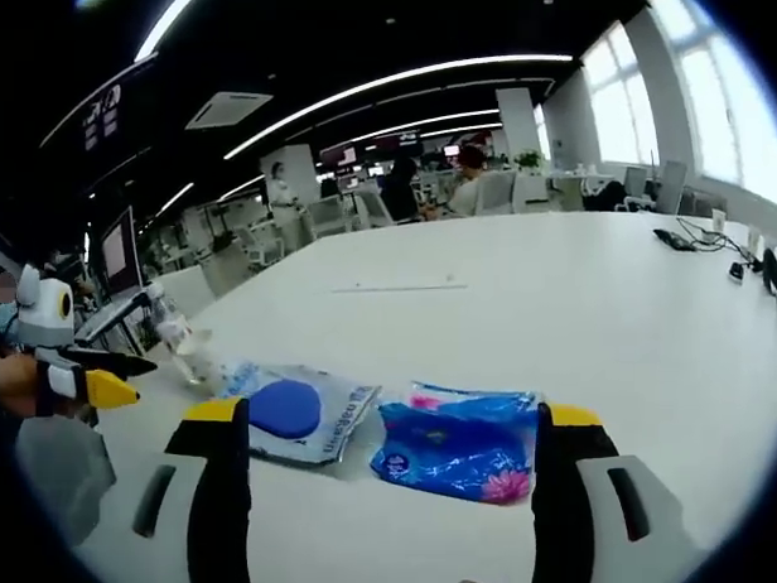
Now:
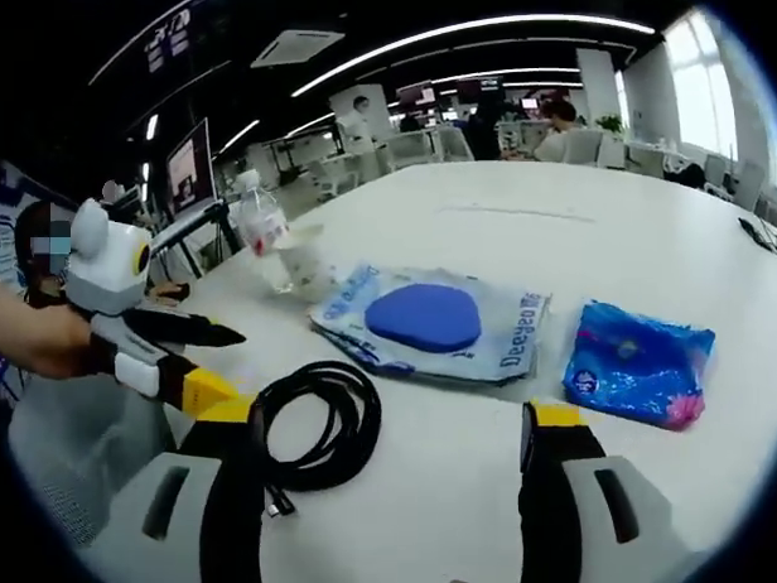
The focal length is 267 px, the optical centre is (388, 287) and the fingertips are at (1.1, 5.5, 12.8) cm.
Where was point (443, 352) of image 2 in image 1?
[289, 438]
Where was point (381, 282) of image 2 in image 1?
[259, 377]
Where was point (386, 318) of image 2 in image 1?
[255, 410]
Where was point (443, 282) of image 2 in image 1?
[300, 378]
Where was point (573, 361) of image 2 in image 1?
[384, 447]
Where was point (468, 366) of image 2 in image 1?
[301, 451]
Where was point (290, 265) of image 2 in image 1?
[190, 366]
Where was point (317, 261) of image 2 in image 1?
[209, 362]
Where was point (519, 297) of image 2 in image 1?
[350, 391]
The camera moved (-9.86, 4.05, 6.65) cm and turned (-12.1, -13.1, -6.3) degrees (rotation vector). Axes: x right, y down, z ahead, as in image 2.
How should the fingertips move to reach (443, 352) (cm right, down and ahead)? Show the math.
Match in image 1: (289, 438)
Lens distortion: too large to triangulate
Estimated depth ~ 20.1 cm
Right of the camera ~ 4.3 cm
Down from the camera ~ 5.1 cm
Offset = (right, down, depth) - fingertips = (4.3, 5.1, 20.1) - (1.1, 5.5, 12.8) = (3.2, -0.4, 7.3) cm
Would the fingertips close on that exact spot? no
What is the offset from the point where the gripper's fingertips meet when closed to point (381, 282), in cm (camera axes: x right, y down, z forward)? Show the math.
Match in image 1: (259, 377)
Lens distortion: too large to triangulate
Estimated depth ~ 30.0 cm
Right of the camera = (x - centre x) * depth / focal length = (381 - 388) * 30.0 / 267 = -0.8 cm
Down from the camera = (y - centre y) * depth / focal length = (282 - 287) * 30.0 / 267 = -0.6 cm
Offset = (right, down, depth) - fingertips = (-0.8, -0.6, 30.0) - (1.1, 5.5, 12.8) = (-1.9, -6.1, 17.2) cm
Would the fingertips close on that exact spot? no
